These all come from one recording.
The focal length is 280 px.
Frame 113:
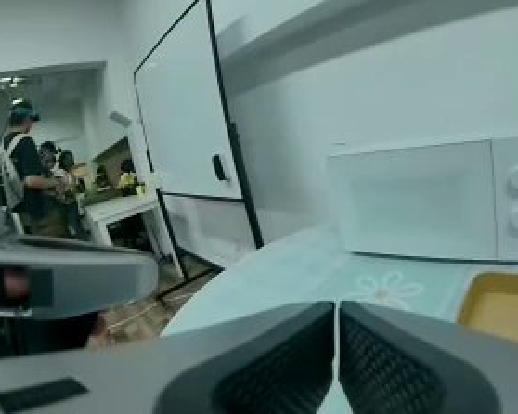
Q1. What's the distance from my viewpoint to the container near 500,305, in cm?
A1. 32.4 centimetres

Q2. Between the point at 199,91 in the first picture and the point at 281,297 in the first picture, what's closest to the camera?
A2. The point at 281,297 in the first picture

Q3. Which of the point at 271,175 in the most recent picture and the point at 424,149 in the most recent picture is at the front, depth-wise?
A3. The point at 424,149 in the most recent picture

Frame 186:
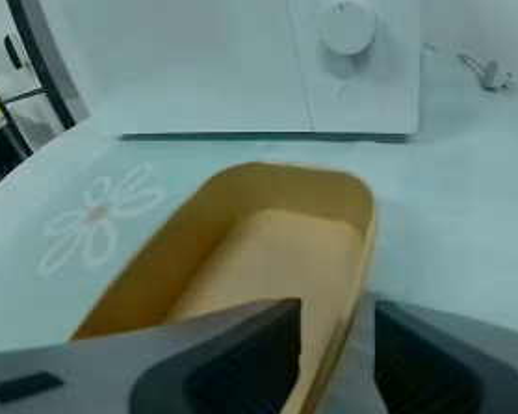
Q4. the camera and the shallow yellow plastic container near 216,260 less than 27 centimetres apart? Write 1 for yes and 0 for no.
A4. 1

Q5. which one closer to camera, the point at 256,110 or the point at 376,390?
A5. The point at 376,390

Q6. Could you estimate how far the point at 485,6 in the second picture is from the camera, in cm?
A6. 29.7 centimetres

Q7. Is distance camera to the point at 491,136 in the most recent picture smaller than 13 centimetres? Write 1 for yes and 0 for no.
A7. 0

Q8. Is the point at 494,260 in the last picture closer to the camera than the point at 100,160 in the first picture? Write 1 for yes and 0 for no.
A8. 1

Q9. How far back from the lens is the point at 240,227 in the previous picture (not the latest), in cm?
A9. 190.0 centimetres

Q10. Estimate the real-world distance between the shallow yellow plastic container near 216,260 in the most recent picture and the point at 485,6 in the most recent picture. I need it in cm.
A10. 55.5 centimetres

